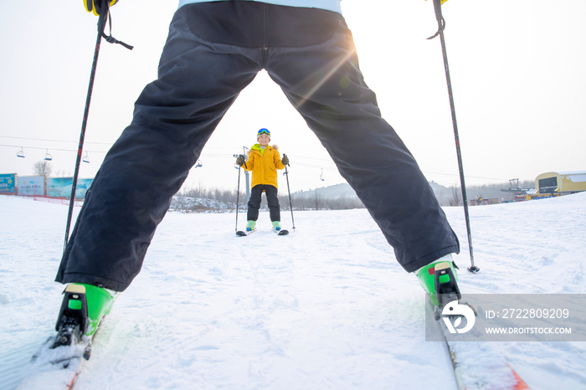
What's the range from the camera to the yellow ski jacket at (264, 165)? Roughly is fine. Tell me briefly. -> About 3.8 m from the camera.
Which is nearer to the camera, would you say: the ski pole at (238, 191) or point (191, 130)? Answer in a sentence. -> Point (191, 130) is the nearer one.
How far from the green ski boot at (81, 312) is the yellow ski jacket at (264, 165)? Roughly is fine. Answer in a sentence. -> I'd say 2.8 m.
Figure out the depth difference between the child at (264, 178) and the closer green ski boot at (81, 312)
Roughly is fine. Tell me briefly. -> Close to 2.6 m.
Length of the straight line joining the ski pole at (238, 191) and the child at (264, 178)? Roughly is fine. Answer in a sentence. -> They're about 0.8 m apart.
Kindly provide the distance between point (191, 130) and point (116, 199). Roughly is fine. Tell me briefly. -> 0.4 m
Please compute the straight-line distance between point (93, 296) and point (121, 215). Roughly is fine. Tell me briefly. -> Close to 0.3 m.
